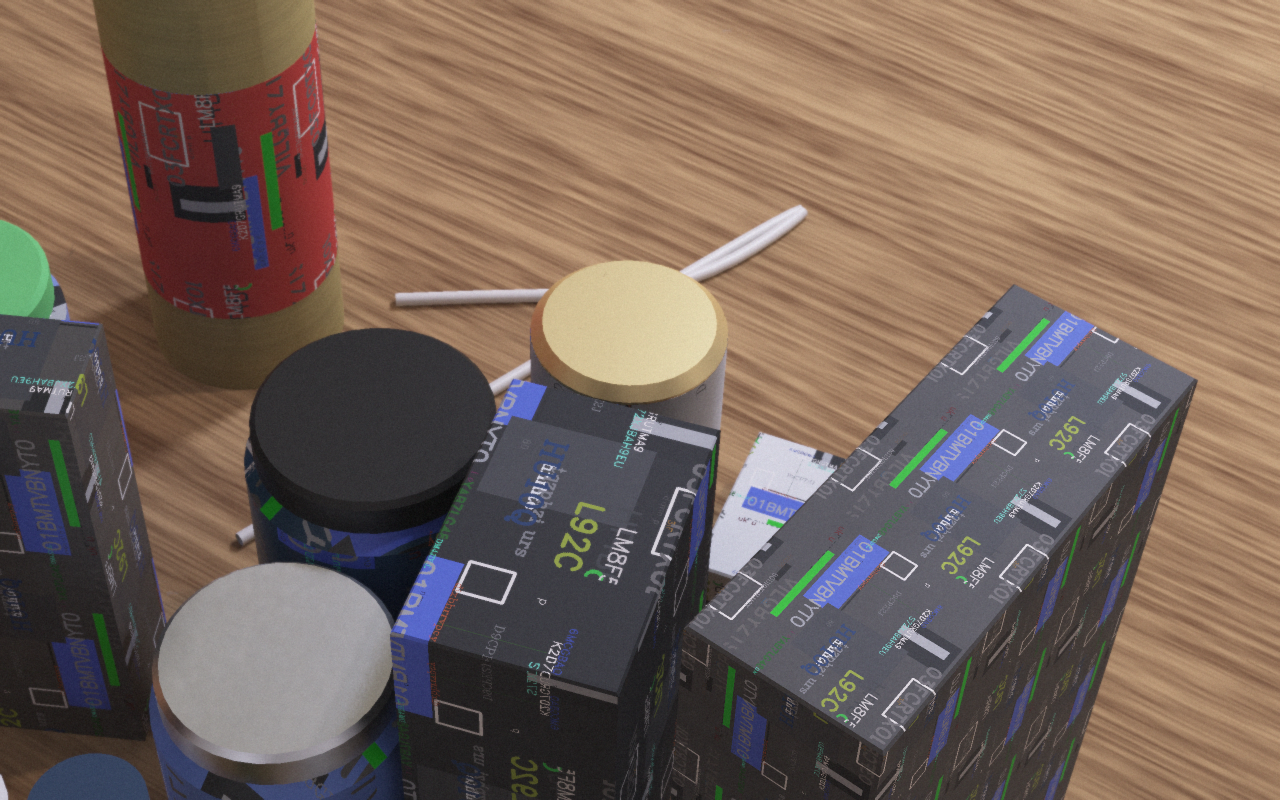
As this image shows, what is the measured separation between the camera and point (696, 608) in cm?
69.4

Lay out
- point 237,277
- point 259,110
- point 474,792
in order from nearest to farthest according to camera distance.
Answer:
point 474,792
point 259,110
point 237,277

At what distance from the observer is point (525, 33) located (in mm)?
1025

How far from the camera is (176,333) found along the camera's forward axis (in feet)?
2.805

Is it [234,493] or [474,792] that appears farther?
[234,493]

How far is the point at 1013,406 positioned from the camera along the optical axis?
1.890 feet

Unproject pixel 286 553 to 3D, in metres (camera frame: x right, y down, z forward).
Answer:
(-0.111, 0.048, 0.692)

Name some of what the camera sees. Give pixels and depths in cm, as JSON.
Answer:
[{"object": "jar", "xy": [277, 690], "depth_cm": 64.0}]

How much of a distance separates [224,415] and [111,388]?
0.184 meters

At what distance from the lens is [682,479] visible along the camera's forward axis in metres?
0.636

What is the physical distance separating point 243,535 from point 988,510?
0.351 metres

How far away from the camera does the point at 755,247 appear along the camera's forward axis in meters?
0.925

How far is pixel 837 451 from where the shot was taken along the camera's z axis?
0.856 metres

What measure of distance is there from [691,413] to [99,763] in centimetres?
24.6

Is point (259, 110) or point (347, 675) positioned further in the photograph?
point (259, 110)

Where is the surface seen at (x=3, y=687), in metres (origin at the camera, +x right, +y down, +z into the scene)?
(-0.214, 0.097, 0.740)

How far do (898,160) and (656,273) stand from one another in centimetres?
26.0

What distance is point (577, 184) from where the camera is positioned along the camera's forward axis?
955 mm
